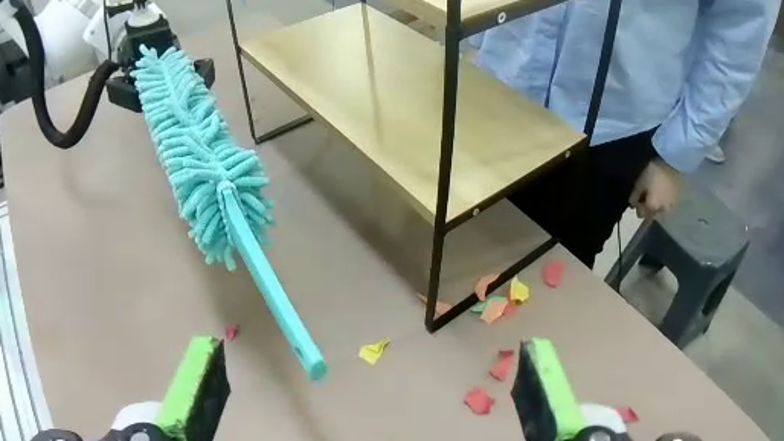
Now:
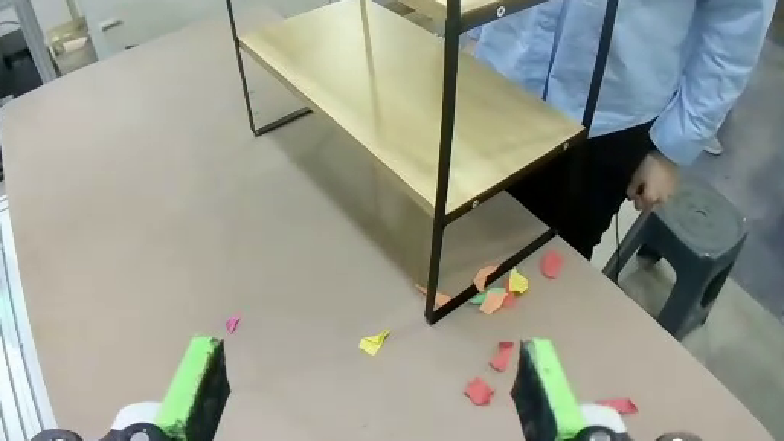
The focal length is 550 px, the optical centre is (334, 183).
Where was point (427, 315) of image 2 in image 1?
[428, 323]
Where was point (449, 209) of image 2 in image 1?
[449, 217]
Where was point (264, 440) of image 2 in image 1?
out of view
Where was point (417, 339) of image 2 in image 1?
[417, 348]
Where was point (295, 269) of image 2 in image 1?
[295, 277]
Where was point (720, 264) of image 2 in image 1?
[722, 273]
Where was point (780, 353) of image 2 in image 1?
[782, 361]
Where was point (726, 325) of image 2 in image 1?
[728, 334]
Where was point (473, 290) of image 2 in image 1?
[474, 299]
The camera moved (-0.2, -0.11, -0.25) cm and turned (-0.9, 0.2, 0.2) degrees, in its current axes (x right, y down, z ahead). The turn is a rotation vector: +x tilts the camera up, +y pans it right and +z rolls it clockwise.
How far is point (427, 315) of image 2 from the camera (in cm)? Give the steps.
Same point in image 1: (428, 323)
Lens distortion: small
Without the rotation = (428, 323) rotated by (0.9, -0.2, -0.2) degrees = (426, 313)
Disparity in y = 313 - 315 = -2 px, too small to triangulate
Depth ≈ 54.5 cm
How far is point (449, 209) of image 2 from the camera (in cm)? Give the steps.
Same point in image 1: (449, 217)
Lens distortion: small
Without the rotation = (449, 217) rotated by (0.9, -0.2, -0.2) degrees = (447, 208)
Disparity in x = 447 - 449 = -2 px, too small to triangulate
Depth ≈ 45.4 cm
